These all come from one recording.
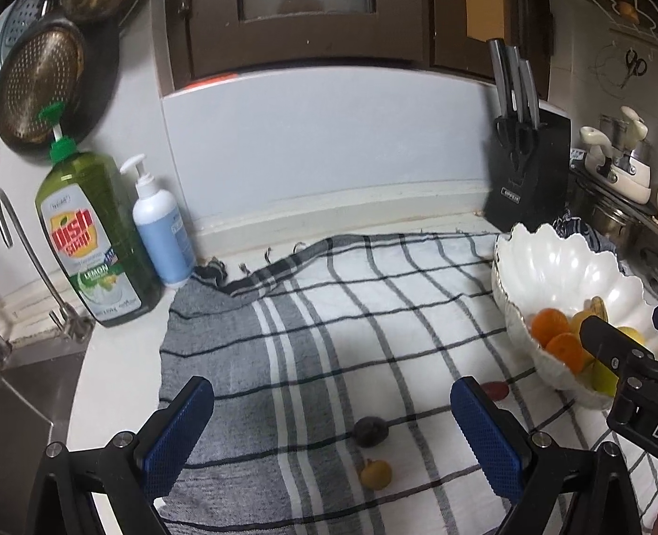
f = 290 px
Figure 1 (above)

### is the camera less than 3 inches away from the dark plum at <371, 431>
No.

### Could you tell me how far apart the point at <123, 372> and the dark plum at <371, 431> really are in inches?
11.0

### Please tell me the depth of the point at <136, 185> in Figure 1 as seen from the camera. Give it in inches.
11.0

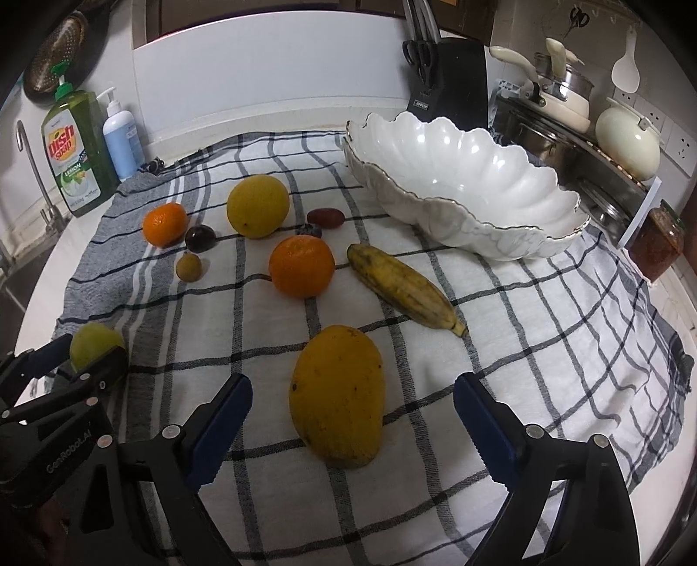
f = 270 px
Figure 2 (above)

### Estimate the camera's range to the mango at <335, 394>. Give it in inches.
4.7

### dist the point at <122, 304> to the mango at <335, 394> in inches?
8.1

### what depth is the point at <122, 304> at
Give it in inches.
6.8

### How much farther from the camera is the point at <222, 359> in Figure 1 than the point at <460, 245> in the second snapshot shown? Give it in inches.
2.5

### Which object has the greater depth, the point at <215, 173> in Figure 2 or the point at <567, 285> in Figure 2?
point at <215, 173> in Figure 2

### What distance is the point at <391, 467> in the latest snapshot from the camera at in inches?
5.0

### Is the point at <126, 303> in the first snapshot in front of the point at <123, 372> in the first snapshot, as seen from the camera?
No.

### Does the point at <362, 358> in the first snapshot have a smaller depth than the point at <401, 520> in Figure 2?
No.

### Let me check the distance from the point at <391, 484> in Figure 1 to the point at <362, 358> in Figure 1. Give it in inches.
4.9

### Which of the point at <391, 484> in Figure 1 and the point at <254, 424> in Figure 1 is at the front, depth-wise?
point at <391, 484> in Figure 1

